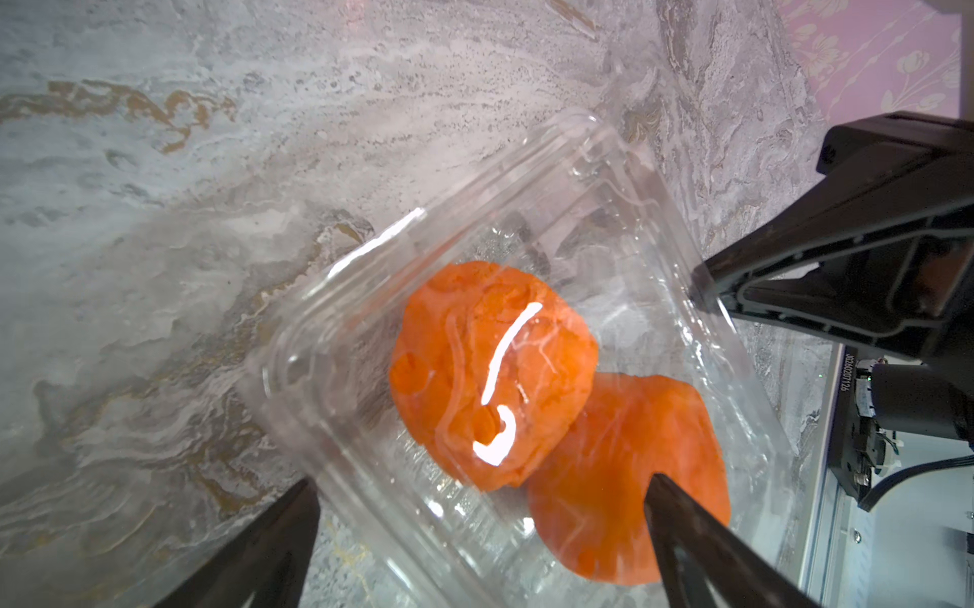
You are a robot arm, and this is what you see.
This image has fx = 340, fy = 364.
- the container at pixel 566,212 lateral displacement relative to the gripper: 1.8 in to the right
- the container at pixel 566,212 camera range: 7.6 in
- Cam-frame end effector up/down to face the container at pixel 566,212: up
